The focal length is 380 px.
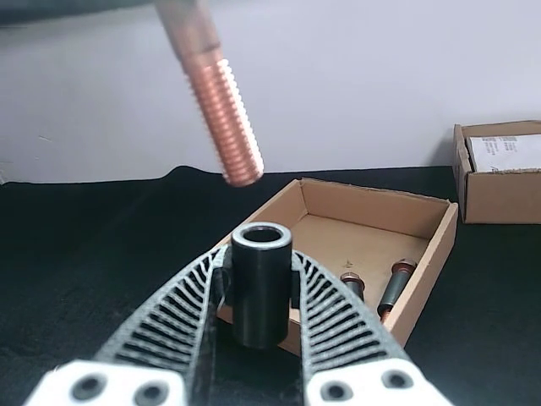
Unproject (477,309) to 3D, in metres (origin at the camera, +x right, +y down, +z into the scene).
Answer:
(0.145, 0.077, 0.265)

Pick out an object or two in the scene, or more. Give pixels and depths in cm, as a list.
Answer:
- black cylindrical sleeve (261,296): 12.2 cm

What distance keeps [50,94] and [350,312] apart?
596 millimetres

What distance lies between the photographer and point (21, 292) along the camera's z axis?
0.390 meters

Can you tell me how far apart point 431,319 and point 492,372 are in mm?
49

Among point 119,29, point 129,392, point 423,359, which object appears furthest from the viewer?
point 119,29

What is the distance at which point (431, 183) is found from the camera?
42.2 cm

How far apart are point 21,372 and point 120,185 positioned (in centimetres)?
33.9

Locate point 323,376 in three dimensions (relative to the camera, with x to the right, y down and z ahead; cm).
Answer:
(1.1, 3.6, 7.8)

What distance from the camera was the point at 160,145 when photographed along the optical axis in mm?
554

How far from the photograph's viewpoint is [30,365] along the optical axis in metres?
0.298

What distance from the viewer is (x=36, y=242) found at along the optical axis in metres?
0.481

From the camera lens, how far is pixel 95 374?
75mm

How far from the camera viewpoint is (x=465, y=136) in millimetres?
416

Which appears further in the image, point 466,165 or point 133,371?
point 466,165

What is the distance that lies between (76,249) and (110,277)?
9.4cm

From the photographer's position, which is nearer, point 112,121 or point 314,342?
point 314,342

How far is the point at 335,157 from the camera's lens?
0.485 meters
